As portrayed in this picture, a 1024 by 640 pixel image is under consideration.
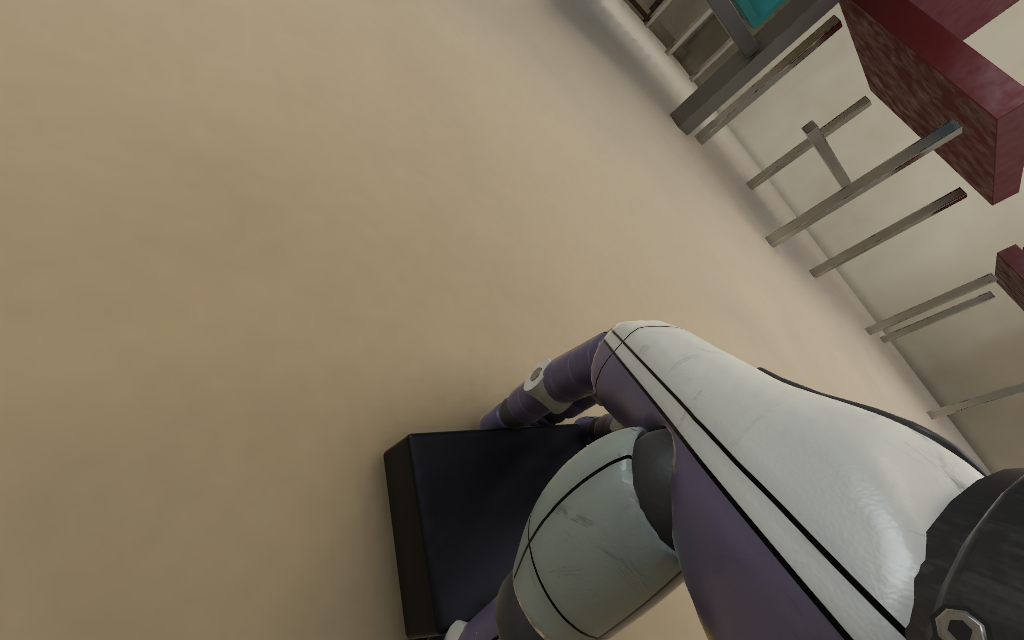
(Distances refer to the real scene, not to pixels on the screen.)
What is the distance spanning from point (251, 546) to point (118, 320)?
0.261ft

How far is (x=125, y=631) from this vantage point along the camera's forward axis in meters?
0.10

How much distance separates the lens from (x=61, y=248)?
129 mm

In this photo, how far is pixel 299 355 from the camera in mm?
160

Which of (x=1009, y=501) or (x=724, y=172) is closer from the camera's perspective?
(x=1009, y=501)

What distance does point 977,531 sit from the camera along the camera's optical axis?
0.131 ft

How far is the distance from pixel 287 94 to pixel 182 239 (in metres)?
0.12

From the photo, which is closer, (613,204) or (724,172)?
(613,204)

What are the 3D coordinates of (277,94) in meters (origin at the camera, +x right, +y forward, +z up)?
(-0.125, 0.226, 0.120)

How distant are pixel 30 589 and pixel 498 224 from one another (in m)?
0.26

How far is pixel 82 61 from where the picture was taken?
165mm

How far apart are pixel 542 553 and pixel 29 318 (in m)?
0.15

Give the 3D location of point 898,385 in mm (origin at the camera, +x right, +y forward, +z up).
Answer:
(1310, 1434, -222)

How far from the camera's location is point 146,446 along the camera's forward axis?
11.8 cm

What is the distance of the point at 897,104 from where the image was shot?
1.35m

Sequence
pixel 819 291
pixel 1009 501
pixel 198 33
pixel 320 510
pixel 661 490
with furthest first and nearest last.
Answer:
1. pixel 819 291
2. pixel 198 33
3. pixel 320 510
4. pixel 661 490
5. pixel 1009 501

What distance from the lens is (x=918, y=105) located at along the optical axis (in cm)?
119.3

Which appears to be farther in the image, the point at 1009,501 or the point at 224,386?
the point at 224,386

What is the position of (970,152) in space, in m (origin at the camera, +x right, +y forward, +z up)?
(1.198, 1.106, 0.438)

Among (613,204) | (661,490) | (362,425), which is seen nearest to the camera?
(661,490)

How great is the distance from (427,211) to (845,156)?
329.6 centimetres

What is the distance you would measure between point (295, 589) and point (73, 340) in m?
0.10

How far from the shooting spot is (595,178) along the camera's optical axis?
0.50 metres
